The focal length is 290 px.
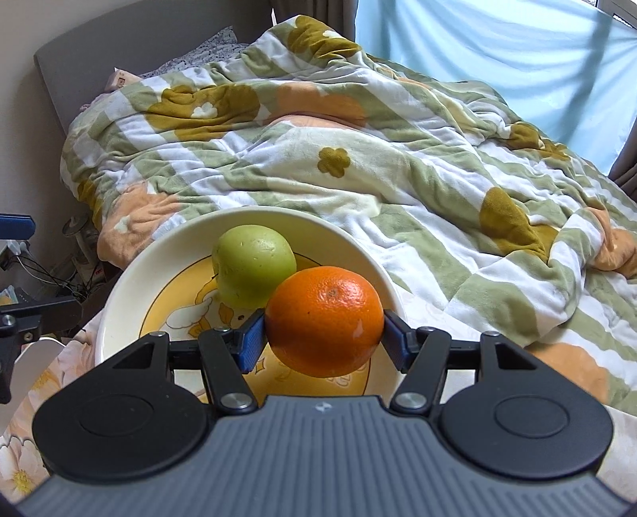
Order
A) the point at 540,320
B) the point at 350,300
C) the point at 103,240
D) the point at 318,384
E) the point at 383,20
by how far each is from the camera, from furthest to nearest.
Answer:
1. the point at 383,20
2. the point at 103,240
3. the point at 540,320
4. the point at 318,384
5. the point at 350,300

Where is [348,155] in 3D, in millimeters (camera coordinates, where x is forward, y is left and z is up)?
(543, -50, 167)

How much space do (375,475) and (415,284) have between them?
14.70 inches

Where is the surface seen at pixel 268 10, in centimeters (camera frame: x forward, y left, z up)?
(106.8, 25.4, 110.7)

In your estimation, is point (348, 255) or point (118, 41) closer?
point (348, 255)

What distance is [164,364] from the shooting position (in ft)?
0.228

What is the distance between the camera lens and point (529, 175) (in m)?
0.597

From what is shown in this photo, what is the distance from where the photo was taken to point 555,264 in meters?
0.360

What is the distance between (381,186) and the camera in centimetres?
52.7

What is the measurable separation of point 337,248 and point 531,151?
2.574 feet

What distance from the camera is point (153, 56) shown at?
2.564 ft

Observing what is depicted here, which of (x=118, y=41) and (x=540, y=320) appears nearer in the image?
(x=540, y=320)

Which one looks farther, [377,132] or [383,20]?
[383,20]

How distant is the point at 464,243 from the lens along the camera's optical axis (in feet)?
1.540

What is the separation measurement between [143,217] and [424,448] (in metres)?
0.603

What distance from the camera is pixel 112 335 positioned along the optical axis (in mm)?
151

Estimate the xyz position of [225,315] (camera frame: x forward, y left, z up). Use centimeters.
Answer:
(18.9, 6.4, -4.8)

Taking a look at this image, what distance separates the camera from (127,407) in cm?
4.6

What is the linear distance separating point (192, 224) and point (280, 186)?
35.5cm

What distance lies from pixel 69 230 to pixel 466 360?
1.193 meters

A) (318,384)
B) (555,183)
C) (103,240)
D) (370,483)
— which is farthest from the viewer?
(555,183)

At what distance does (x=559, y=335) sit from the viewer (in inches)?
13.48

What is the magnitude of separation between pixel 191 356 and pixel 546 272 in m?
0.462
